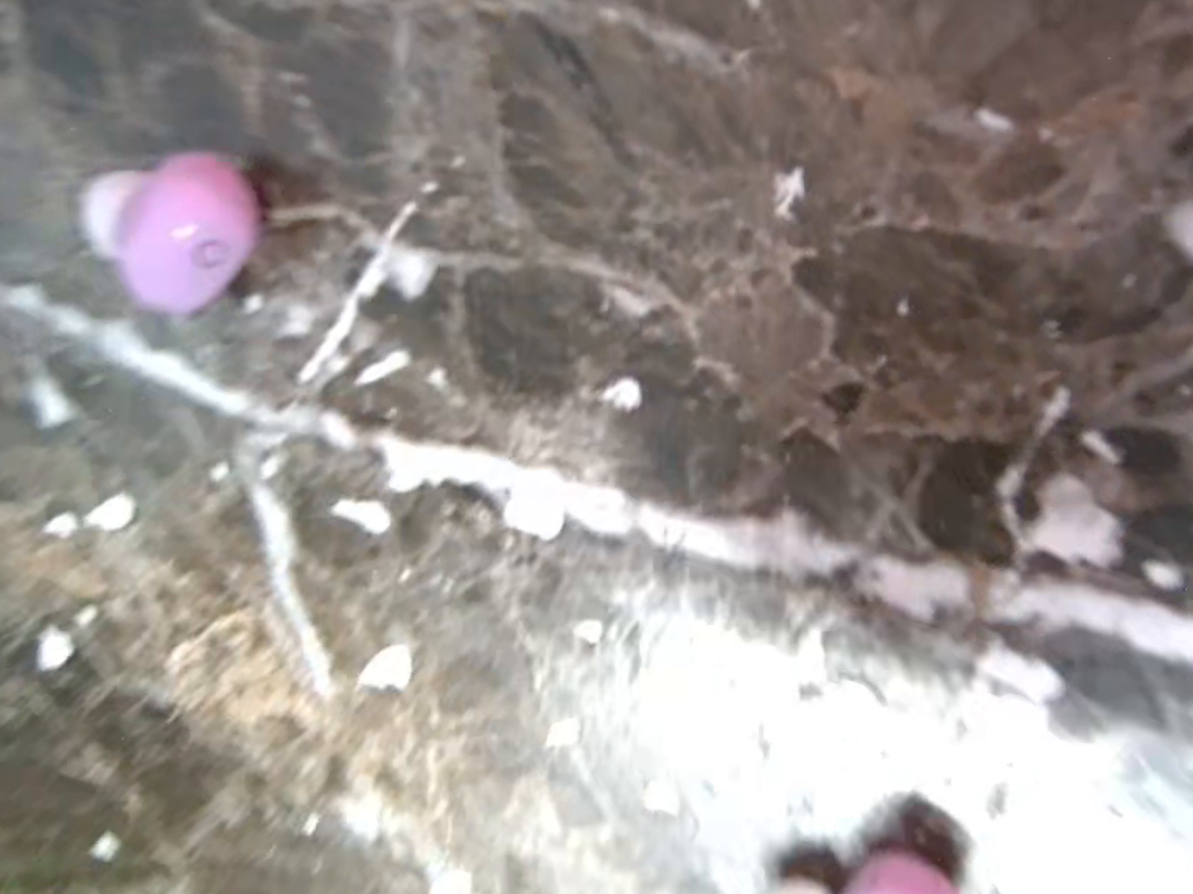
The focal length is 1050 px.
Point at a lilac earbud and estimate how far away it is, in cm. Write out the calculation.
Position in the image: (170, 220)
Opposite edges: (104, 255), (261, 214)
Apparent span = sqrt((261 - 104)^2 + (255 - 214)^2) = 162 px
Real span: about 2.2 cm
Distance = focal length * real span / apparent span = 1050 * 2.2 / 162 = 14.3 cm
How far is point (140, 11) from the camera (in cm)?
14.9
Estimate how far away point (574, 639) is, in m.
0.148
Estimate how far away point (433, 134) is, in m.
0.137
